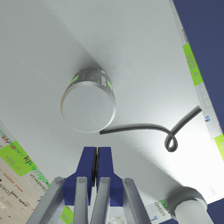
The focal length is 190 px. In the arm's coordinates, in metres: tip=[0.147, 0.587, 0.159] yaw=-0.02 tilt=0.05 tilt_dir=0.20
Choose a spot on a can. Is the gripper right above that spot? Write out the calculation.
Can: pixel (89, 101)
Going straight down, the gripper lands at: (98, 112)
Gap right in the image ~ -0.012 m
Gap up in the image ~ 0.015 m
Image right, in the arm's axes = (cos(yaw), sin(yaw)) = (cos(-0.02), sin(-0.02)) = (1.000, -0.020)
Image up, in the arm's axes = (-sin(yaw), cos(yaw)) = (0.020, 1.000)
Move = gap right * image right + gap up * image up = -0.012 * (1.000, -0.020) + 0.015 * (0.020, 1.000) = (-0.012, 0.015) m
Target = tip + move = (0.147, 0.587) + (-0.012, 0.015) = (0.135, 0.602) m
Distance to move = sqrt((-0.012)**2 + 0.015**2) = 0.019 m
Lined up (within 0.02 m)? 0.019 < 0.02, so yes
